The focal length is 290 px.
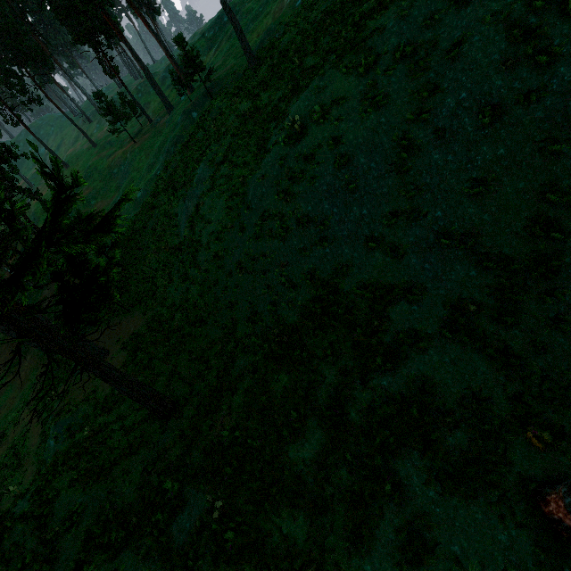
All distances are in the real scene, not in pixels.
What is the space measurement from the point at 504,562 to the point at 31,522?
15.4 meters

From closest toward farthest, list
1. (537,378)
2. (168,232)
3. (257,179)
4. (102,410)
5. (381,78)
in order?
(537,378), (381,78), (257,179), (102,410), (168,232)

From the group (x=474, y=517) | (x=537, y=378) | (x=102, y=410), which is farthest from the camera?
(x=102, y=410)

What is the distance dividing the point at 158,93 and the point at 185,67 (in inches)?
910

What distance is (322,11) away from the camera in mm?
20703

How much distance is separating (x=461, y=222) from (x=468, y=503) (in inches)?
282

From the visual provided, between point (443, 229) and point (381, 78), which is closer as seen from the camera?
point (443, 229)

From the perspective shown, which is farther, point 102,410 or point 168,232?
point 168,232

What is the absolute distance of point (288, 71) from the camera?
1898 cm

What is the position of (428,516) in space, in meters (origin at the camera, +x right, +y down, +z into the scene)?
(3.08, 4.96, 6.14)

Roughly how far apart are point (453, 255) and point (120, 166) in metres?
60.3

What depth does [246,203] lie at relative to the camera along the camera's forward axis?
1631cm

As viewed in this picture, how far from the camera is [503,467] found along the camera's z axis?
6.11m

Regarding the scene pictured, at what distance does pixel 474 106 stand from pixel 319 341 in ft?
28.6

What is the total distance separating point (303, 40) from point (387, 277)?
19.9 meters

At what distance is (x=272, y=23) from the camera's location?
100 ft

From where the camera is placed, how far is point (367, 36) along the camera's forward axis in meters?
11.8

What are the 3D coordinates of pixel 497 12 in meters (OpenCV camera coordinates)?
(6.04, -7.80, 8.14)

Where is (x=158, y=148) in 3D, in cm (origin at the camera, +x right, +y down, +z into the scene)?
(-1670, -1799, 3750)

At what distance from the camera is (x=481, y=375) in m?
7.42

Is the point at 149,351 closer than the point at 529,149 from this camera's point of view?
No

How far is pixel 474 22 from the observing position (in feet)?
28.2

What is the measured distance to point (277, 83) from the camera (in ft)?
63.7
